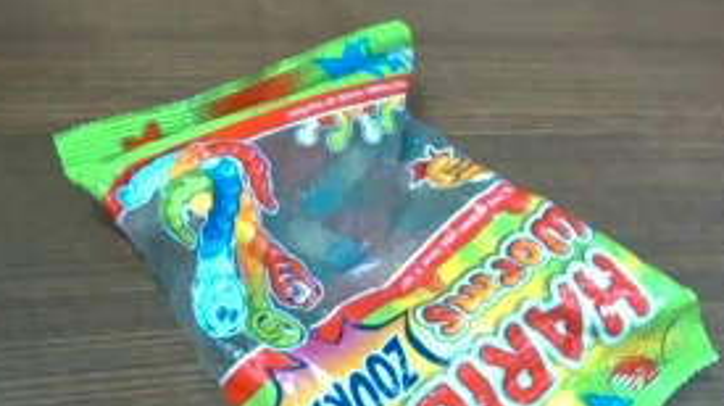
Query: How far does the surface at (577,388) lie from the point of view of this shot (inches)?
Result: 10.2 in or so.
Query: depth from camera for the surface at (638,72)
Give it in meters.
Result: The camera is 0.394 m from the surface at (638,72).
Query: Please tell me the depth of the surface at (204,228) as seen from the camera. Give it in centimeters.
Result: Approximately 24.9 cm.
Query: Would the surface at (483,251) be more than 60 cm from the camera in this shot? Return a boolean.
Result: false
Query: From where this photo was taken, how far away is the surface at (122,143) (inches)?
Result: I'd say 10.5 in.
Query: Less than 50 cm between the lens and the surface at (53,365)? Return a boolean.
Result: true
